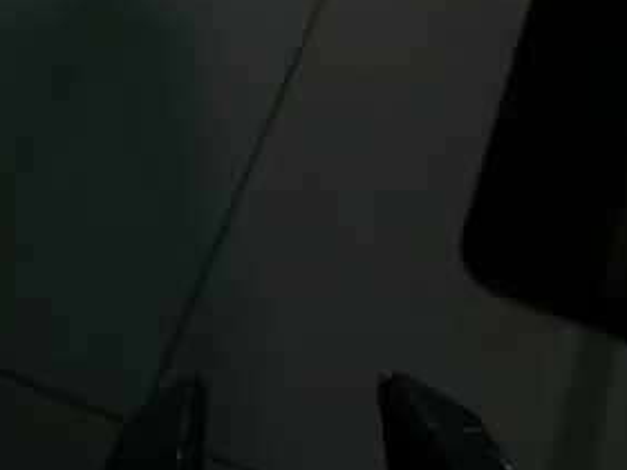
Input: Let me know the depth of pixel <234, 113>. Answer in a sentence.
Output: From the viewpoint of this photo, pixel <234, 113> is 33.7 inches away.
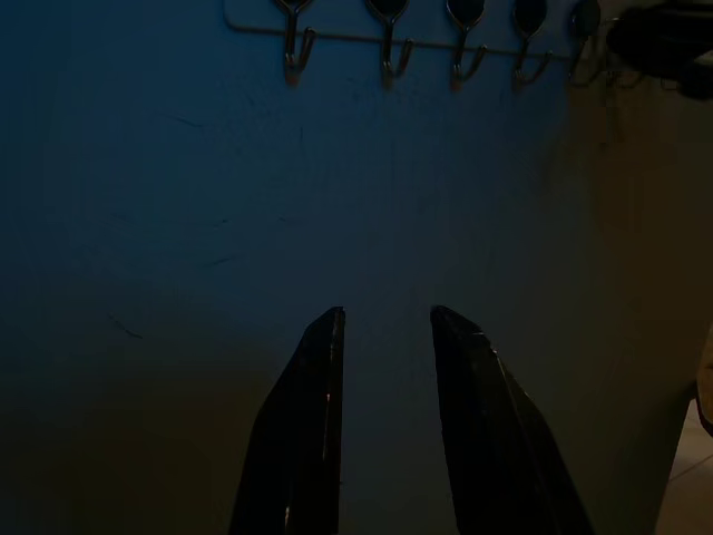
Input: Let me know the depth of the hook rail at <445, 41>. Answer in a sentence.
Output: From the viewpoint of this photo, the hook rail at <445, 41> is 8.7 inches away.
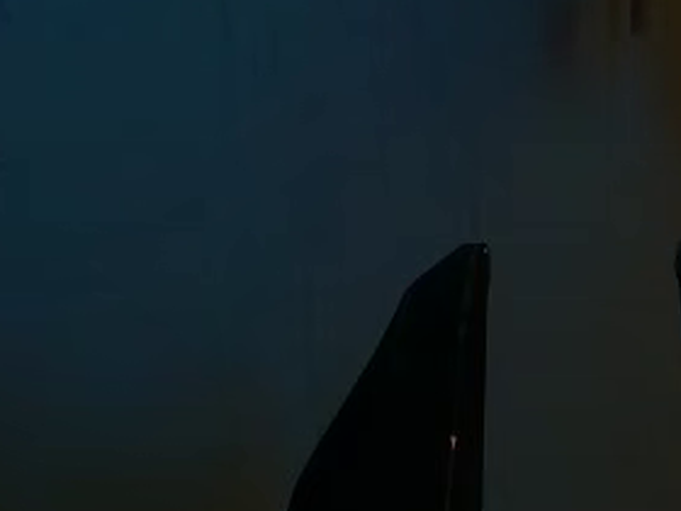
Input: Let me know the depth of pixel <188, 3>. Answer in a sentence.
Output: From the viewpoint of this photo, pixel <188, 3> is 9.1 inches away.
